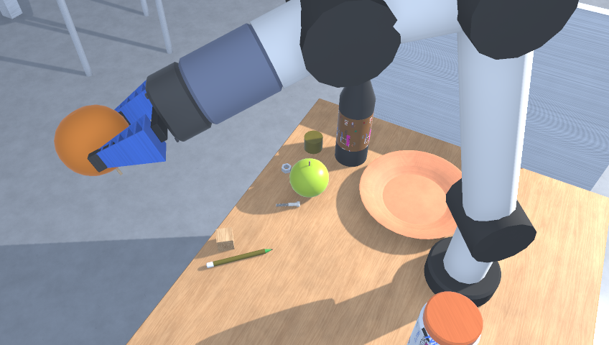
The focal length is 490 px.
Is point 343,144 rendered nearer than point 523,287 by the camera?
No

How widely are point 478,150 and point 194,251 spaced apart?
50.11 inches

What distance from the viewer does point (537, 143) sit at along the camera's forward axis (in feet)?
3.433

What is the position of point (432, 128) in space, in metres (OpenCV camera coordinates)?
(0.302, -0.104, 1.153)

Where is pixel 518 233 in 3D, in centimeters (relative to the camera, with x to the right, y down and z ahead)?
(25.7, 7.3, 58.8)

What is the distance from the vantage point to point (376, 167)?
34.26 inches

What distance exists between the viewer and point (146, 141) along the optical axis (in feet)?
1.201

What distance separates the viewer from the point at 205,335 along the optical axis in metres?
0.680

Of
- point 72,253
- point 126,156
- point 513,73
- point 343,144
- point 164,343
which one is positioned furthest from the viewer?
point 72,253

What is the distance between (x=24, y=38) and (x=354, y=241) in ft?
7.628

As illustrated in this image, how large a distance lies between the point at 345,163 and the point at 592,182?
56.4 centimetres

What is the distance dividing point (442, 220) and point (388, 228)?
0.099 metres

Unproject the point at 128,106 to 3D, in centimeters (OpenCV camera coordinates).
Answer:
(-16.0, -6.0, 44.7)

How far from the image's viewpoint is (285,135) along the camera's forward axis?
1983 mm

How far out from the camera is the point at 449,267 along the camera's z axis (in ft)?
2.300

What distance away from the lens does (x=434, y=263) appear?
2.366ft

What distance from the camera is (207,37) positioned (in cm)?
244.7

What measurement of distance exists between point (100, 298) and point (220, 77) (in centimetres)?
131.9

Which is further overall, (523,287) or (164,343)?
(523,287)

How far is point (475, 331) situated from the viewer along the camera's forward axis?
53.6cm

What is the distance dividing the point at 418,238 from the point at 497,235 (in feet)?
0.629

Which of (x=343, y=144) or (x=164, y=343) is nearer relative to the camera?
(x=164, y=343)

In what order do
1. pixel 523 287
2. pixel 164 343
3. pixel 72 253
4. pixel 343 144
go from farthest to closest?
pixel 72 253
pixel 343 144
pixel 523 287
pixel 164 343
